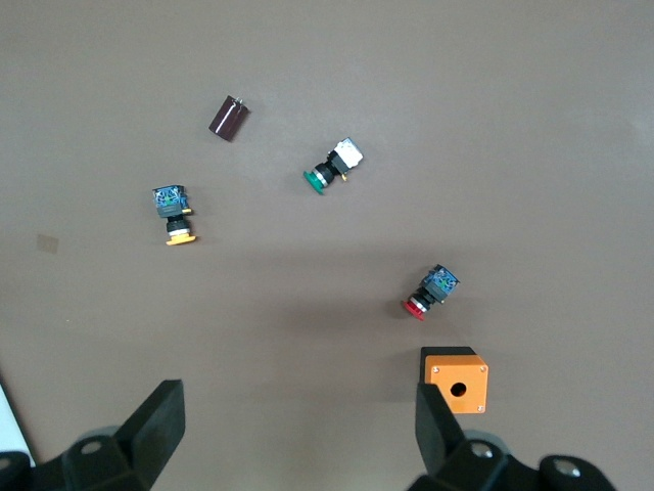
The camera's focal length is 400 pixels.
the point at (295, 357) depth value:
0.592 m.
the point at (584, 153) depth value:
0.544 m.
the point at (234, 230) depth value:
0.562 m.
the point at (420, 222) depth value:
0.559 m.
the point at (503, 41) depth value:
0.519 m.
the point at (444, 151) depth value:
0.543 m.
